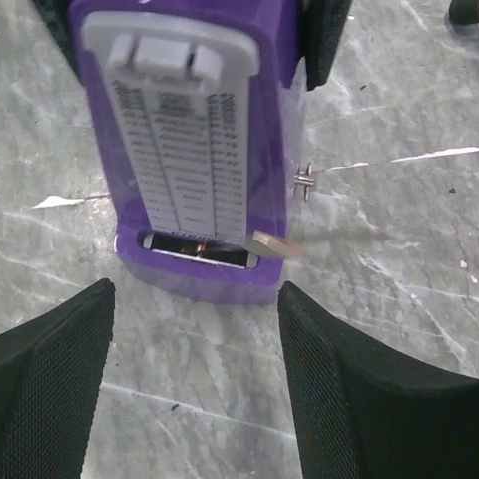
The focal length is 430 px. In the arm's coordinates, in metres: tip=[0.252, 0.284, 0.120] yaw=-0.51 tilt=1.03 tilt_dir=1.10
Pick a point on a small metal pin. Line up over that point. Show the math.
Small metal pin: pixel (306, 184)
Spot straight below the gripper: (211, 298)
Gap right in the image ≈ 0.057 m
Gap up in the image ≈ 0.071 m
Image right, in the arm's axes = (cos(yaw), sin(yaw)) = (cos(-0.51), sin(-0.51)) = (0.873, -0.488)
Image up, in the arm's axes = (-sin(yaw), cos(yaw)) = (0.488, 0.873)
Move = gap right × image right + gap up × image up = 0.057 × (0.873, -0.488) + 0.071 × (0.488, 0.873) = (0.084, 0.034) m
Goal = tip + move = (0.252, 0.284) + (0.084, 0.034) = (0.336, 0.318) m
Length of the move = √(0.084² + 0.034²) = 0.091 m
Already lined up (within 0.02 m)? 0.091 ≥ 0.02, so no
